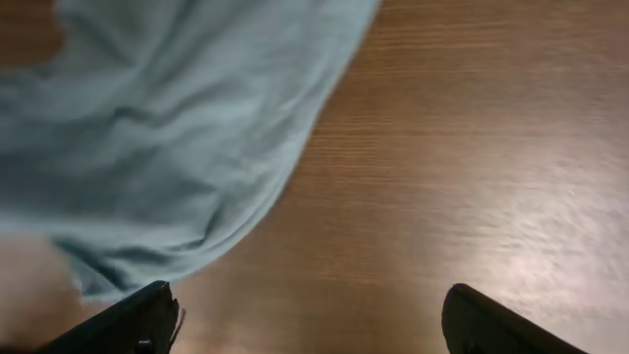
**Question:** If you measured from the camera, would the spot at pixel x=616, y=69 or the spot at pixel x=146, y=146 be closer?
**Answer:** the spot at pixel x=616, y=69

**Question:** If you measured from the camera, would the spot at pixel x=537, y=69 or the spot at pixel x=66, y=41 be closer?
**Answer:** the spot at pixel x=537, y=69

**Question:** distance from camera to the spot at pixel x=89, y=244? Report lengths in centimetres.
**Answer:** 26.3 cm

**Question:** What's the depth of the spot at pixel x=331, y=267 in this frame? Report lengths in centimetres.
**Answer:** 23.4 cm

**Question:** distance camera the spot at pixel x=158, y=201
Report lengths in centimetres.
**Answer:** 24.1 cm

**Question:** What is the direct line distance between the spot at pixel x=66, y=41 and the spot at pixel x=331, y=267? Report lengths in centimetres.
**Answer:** 22.8 cm

